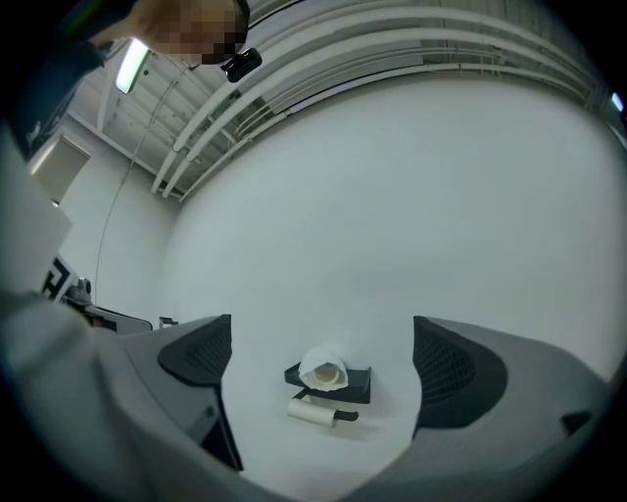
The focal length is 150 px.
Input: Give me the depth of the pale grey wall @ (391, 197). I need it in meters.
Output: 0.372 meters.
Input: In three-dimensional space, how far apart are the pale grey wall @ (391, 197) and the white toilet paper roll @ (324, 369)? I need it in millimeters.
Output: 438 millimeters.
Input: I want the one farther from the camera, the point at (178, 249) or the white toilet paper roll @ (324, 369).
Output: The point at (178, 249).
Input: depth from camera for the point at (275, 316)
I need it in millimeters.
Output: 403 millimeters.
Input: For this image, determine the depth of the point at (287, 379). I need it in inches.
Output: 9.1 inches.
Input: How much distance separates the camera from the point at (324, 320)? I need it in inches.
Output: 13.4 inches.
